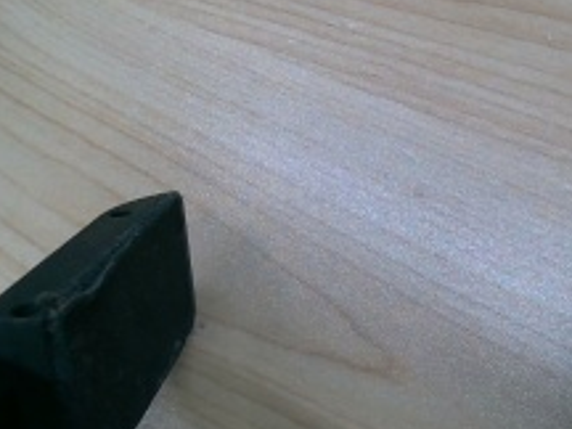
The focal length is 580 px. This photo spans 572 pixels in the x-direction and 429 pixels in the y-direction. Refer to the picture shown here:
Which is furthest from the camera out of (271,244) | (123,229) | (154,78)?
(154,78)

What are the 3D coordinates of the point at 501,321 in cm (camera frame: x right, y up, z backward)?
(3.7, -1.9, -9.5)

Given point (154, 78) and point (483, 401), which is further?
point (154, 78)

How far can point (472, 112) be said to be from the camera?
0.11 meters

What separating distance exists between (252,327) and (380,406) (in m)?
0.03

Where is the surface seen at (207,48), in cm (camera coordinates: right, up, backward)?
(-1.7, 3.7, -13.1)

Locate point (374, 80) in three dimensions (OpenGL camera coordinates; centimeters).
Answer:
(1.9, 2.9, -12.1)

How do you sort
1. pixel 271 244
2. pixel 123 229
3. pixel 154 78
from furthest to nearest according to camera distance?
1. pixel 154 78
2. pixel 271 244
3. pixel 123 229

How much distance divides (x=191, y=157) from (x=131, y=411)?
5.6 cm

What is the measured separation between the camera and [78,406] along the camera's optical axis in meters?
0.07

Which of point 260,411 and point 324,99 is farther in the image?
point 324,99

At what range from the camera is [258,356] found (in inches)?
3.93

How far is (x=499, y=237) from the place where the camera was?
0.10m

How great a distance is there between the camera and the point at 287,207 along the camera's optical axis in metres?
0.11

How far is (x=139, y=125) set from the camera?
124mm

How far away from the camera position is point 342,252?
0.10 m

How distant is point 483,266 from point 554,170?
0.99 inches

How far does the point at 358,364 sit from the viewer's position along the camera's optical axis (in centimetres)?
9.6

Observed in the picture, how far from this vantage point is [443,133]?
113mm

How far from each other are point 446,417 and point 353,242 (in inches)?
1.35

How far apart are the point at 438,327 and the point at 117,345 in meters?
0.05

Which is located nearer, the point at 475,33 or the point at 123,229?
the point at 123,229
